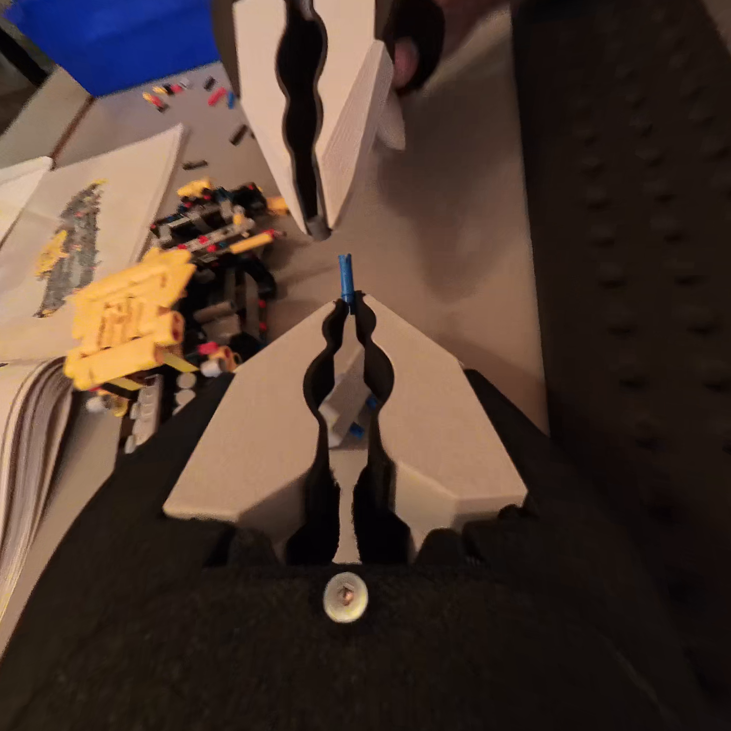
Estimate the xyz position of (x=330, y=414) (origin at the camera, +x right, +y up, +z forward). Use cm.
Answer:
(-1.6, -2.0, 16.7)

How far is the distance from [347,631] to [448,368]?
6.3 centimetres

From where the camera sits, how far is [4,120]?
2.336 meters

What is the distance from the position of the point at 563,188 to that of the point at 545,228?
2.3cm

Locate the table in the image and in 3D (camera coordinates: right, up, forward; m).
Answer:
(440, 275), at (0.040, 0.051, 0.204)

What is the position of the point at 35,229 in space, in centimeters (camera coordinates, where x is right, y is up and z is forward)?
(-32.7, 13.6, 35.1)

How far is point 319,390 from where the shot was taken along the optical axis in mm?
99

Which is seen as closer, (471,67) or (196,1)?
(471,67)

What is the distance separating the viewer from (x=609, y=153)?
18.0 cm

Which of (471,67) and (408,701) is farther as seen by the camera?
(471,67)

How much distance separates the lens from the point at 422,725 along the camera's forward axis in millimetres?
43

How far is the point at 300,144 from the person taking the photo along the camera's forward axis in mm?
143

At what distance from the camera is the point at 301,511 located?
7.3 centimetres

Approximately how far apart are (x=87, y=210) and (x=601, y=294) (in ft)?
1.380

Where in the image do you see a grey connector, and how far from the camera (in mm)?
(319, 225), 138 mm

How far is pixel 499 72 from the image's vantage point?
254 millimetres

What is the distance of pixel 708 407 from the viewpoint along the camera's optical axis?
131 mm

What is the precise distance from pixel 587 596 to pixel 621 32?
298 millimetres

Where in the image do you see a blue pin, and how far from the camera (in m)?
(346, 278), 0.140 m

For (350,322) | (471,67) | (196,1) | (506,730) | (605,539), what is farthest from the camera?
(196,1)
